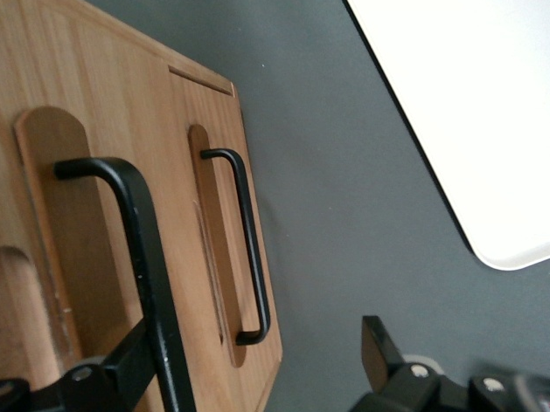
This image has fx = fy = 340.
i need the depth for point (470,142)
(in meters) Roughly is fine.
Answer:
0.34 m
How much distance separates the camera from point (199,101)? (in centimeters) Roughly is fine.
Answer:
28 cm
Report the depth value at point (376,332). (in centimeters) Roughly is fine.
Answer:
12 cm
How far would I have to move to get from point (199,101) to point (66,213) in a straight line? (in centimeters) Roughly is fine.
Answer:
17 cm
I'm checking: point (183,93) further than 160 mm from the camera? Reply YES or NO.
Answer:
YES
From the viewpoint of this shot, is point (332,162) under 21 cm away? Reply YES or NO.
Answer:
NO
